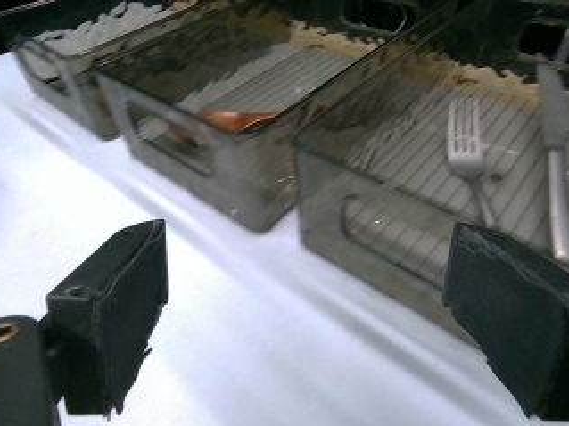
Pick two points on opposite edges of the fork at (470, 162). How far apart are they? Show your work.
True span ≈ 2.3 cm
Edge pixels: (450, 166), (484, 161)
Span in the image = sqrt((484 - 450)^2 + (166 - 161)^2) = 34 px
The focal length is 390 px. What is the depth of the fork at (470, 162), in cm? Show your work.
Depth = focal length * true span / span in the image = 390 * 2.3 / 34 = 26.4 cm
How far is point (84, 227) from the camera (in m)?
0.266
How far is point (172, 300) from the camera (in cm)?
22.0
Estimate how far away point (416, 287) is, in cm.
18.8
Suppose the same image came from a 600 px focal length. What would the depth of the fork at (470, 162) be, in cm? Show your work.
Depth = focal length * true span / span in the image = 600 * 2.3 / 34 = 40.6 cm
